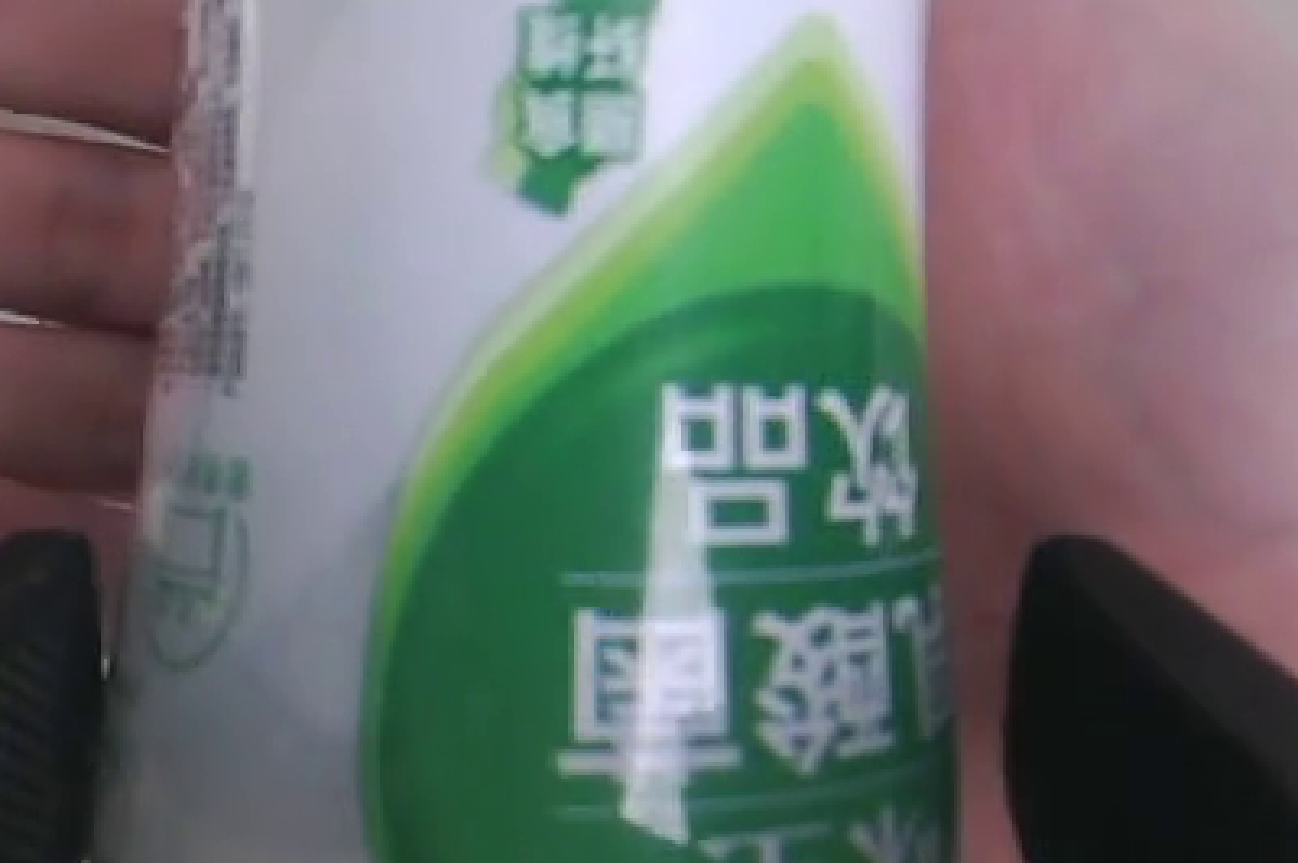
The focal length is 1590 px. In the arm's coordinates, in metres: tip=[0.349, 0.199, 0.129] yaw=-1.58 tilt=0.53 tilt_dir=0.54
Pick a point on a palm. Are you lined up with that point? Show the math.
Palm: pixel (1176, 238)
Spot straight below the gripper: (573, 655)
Error right in the picture ≈ 0.046 m
Error up in the picture ≈ 0.033 m
Picture right, in the arm's axes = (cos(yaw), sin(yaw)) = (cos(-1.58), sin(-1.58)) = (-0.009, -1.000)
Picture up, in the arm's axes = (-sin(yaw), cos(yaw)) = (1.000, -0.009)
Move = error right × picture right + error up × picture up = 0.046 × (-0.009, -1.000) + 0.033 × (1.000, -0.009) = (0.033, -0.046) m
New position = tip + move = (0.349, 0.199) + (0.033, -0.046) = (0.382, 0.153) m
Length of the move = √(0.033² + (-0.046)²) = 0.057 m
Lined up (within 0.02 m)? 0.057 ≥ 0.02, so no
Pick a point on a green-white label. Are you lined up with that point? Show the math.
Green-white label: pixel (592, 306)
Spot straight below the gripper: (573, 655)
Error right in the picture ≈ 0.009 m
Error up in the picture ≈ 0.025 m
Picture right, in the arm's axes = (cos(yaw), sin(yaw)) = (cos(-1.58), sin(-1.58)) = (-0.009, -1.000)
Picture up, in the arm's axes = (-sin(yaw), cos(yaw)) = (1.000, -0.009)
Move = error right × picture right + error up × picture up = 0.009 × (-0.009, -1.000) + 0.025 × (1.000, -0.009) = (0.025, -0.009) m
New position = tip + move = (0.349, 0.199) + (0.025, -0.009) = (0.374, 0.190) m
Length of the move = √(0.025² + (-0.009)²) = 0.027 m
Lined up (within 0.02 m)? 0.027 ≥ 0.02, so no
